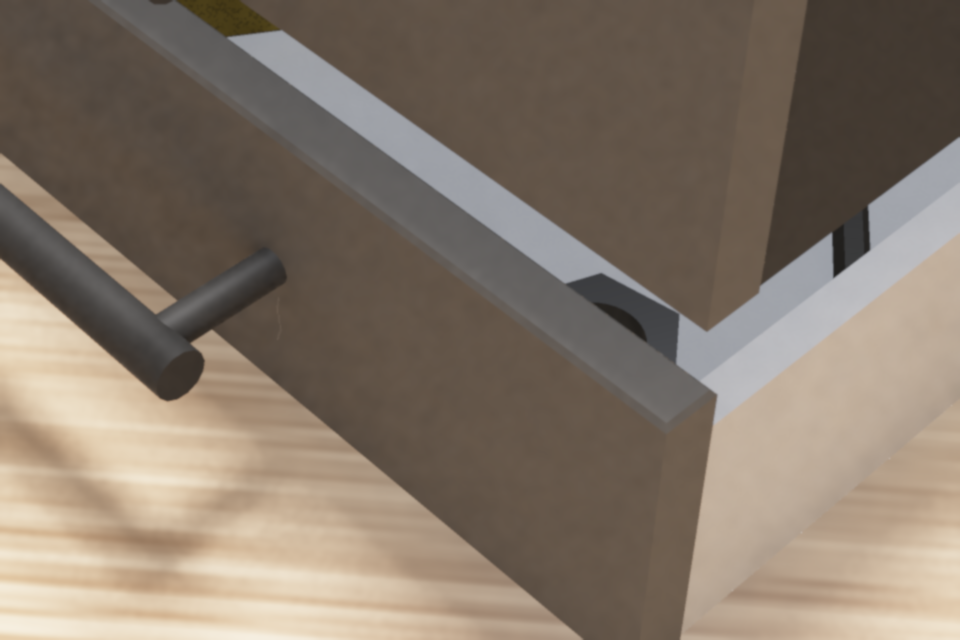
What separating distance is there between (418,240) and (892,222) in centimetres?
14.3

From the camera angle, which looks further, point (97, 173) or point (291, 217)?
point (97, 173)

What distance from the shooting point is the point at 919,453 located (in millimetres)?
436

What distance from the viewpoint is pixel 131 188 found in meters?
0.43

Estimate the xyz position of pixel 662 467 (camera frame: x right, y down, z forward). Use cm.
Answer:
(2.9, 2.3, 33.5)

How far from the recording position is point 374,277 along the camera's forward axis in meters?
0.37

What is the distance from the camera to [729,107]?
289 millimetres

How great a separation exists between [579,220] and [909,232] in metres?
0.08

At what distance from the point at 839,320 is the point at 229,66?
0.388ft

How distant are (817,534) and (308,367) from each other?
0.11 m

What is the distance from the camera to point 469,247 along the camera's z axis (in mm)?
355

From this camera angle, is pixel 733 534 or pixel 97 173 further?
pixel 97 173

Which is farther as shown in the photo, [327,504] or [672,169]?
[327,504]

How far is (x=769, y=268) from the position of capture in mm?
328

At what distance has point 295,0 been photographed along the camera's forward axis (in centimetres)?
35.8

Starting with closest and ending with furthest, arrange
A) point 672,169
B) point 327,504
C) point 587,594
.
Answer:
point 672,169, point 587,594, point 327,504

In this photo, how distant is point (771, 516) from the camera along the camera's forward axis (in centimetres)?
38.8

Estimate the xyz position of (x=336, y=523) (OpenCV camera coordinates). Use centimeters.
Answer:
(-2.8, 4.0, 42.0)

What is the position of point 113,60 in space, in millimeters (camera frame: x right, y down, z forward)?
(-70, -49, 405)

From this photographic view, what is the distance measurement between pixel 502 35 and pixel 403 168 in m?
0.05

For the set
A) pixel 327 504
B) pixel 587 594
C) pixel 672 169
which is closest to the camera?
pixel 672 169

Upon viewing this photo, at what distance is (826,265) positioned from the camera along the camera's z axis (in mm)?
450

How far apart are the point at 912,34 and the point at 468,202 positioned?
0.16m
